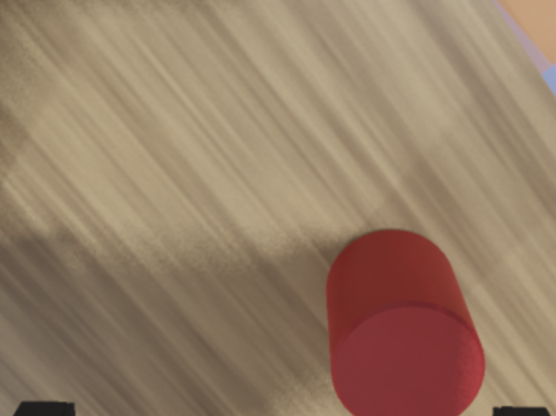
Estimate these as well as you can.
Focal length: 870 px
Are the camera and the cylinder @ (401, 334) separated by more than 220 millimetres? No.
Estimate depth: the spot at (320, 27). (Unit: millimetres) 171 millimetres.
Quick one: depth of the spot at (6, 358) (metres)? 0.200 metres.
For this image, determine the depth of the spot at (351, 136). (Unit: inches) 7.1 inches.
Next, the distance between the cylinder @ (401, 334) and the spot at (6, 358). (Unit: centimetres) 9.5 centimetres.
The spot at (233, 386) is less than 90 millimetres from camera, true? No.
